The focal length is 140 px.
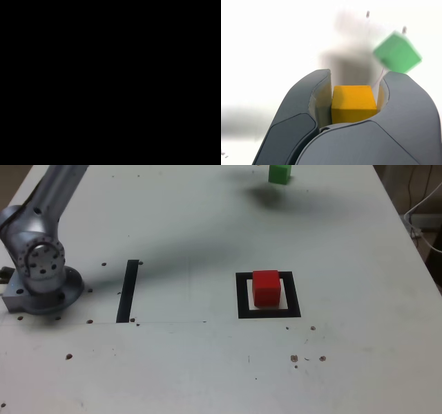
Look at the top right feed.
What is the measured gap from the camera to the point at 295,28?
7.78 inches

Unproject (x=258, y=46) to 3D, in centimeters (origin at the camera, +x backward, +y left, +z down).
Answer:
(-21.4, 11.5, -5.9)

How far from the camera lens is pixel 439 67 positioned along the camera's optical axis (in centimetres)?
21.3

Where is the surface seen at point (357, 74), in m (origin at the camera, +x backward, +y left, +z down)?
(-0.229, -0.045, -0.014)

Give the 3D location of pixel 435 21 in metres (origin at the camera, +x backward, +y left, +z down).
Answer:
(-0.182, -0.143, -0.084)

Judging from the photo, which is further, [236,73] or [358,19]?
[236,73]

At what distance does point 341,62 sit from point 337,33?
0.154 ft

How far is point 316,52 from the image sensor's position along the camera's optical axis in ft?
0.70

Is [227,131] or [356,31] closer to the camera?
[356,31]

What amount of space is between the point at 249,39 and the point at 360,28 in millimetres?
171

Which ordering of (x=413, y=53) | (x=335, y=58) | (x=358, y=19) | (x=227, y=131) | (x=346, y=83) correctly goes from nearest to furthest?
(x=413, y=53) < (x=358, y=19) < (x=335, y=58) < (x=346, y=83) < (x=227, y=131)

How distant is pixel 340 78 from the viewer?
23.5 cm

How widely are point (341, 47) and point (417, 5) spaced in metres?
0.11

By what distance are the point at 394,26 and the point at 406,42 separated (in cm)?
4.2

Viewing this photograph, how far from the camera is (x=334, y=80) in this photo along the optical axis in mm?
238

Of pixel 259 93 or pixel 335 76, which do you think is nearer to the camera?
pixel 335 76

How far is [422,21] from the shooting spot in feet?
0.60

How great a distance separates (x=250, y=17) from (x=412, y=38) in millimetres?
236

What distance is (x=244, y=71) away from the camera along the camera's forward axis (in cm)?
23.9

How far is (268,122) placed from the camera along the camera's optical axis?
301 mm

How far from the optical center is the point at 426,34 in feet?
0.63

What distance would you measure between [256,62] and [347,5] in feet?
0.56

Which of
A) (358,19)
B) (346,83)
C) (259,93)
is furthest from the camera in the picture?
(259,93)
